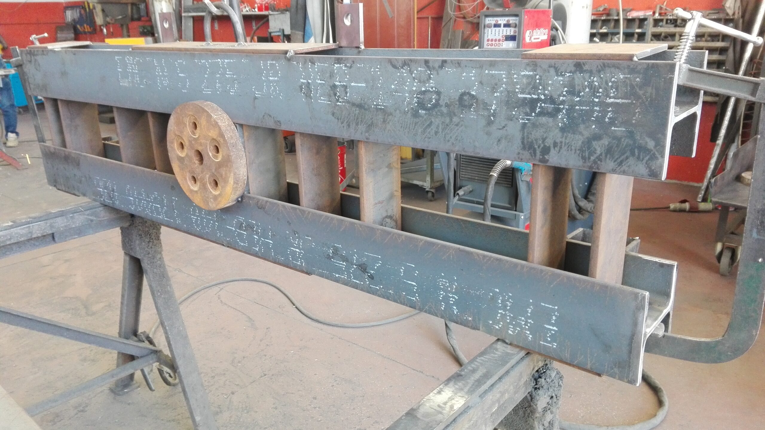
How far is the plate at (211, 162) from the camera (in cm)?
122.1
